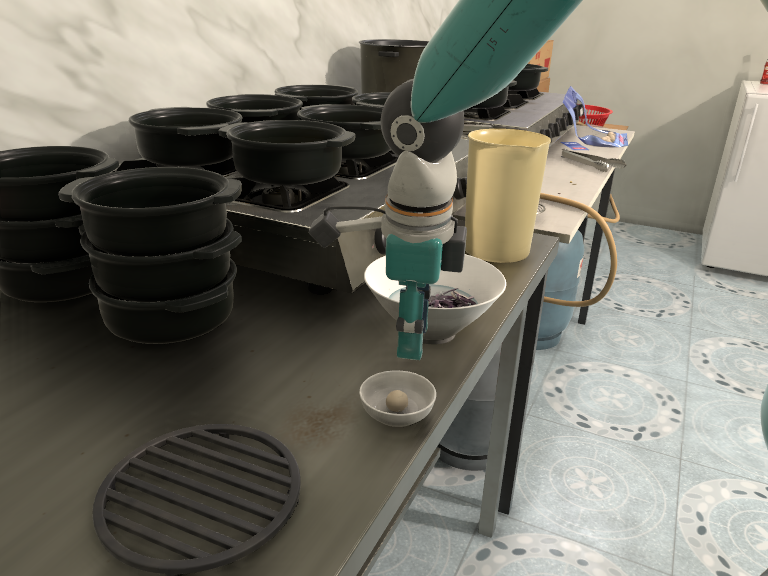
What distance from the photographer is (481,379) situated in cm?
157.4

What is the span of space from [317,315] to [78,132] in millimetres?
579

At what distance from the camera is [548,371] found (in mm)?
2212

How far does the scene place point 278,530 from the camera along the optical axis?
52.4 centimetres

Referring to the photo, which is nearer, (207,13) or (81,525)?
(81,525)

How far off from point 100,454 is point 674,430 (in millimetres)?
1786

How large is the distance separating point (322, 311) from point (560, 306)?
152.1 cm

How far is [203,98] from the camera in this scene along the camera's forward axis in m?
1.361

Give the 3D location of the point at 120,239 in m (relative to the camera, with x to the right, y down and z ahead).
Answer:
(-0.312, -0.058, 0.736)

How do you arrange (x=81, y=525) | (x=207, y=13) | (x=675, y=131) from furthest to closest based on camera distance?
(x=675, y=131) > (x=207, y=13) > (x=81, y=525)

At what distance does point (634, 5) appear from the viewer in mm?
3277

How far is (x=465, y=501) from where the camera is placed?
1.633 m

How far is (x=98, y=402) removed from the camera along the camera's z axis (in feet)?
2.293

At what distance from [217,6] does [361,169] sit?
0.503 m

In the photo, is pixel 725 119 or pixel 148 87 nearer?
pixel 148 87

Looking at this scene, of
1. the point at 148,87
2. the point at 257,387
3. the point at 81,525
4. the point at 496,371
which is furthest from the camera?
the point at 496,371

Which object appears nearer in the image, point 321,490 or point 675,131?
point 321,490

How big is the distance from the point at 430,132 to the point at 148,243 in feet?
1.313

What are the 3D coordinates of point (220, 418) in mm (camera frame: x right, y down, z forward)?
(-179, 143, 679)

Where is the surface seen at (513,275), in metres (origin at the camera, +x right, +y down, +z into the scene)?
(0.219, -0.021, 1.049)

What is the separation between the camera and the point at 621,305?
270.6 cm

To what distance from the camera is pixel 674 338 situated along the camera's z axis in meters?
2.454

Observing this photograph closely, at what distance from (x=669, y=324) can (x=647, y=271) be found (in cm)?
55.9
